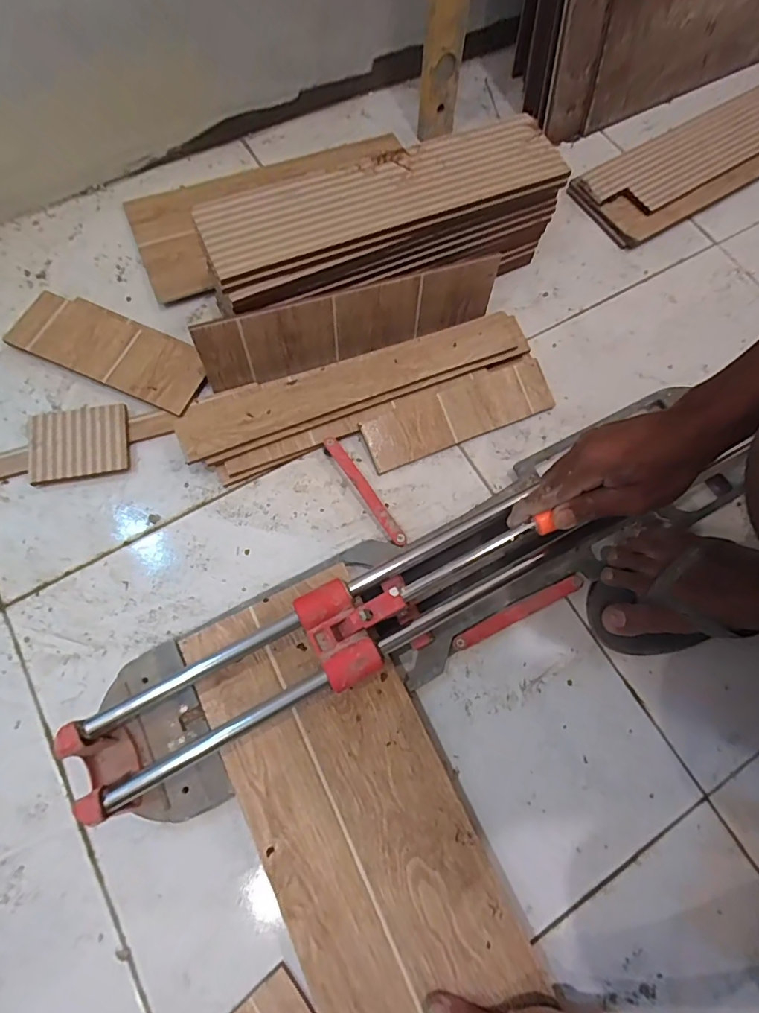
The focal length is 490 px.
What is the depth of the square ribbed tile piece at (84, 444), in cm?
52.7
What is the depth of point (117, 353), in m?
0.560
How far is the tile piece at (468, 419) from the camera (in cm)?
56.4
